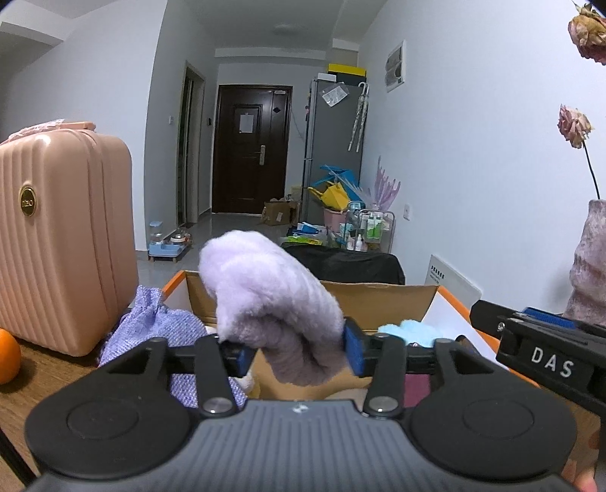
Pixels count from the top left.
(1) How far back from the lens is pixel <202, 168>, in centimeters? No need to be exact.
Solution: 382 cm
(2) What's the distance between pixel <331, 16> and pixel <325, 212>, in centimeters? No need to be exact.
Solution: 232 cm
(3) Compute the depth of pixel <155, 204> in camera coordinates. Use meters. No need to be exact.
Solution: 2.48 m
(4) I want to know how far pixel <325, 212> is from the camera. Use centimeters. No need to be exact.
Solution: 260 cm
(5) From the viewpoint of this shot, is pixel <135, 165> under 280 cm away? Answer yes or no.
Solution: yes
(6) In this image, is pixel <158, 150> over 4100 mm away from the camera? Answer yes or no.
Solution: no
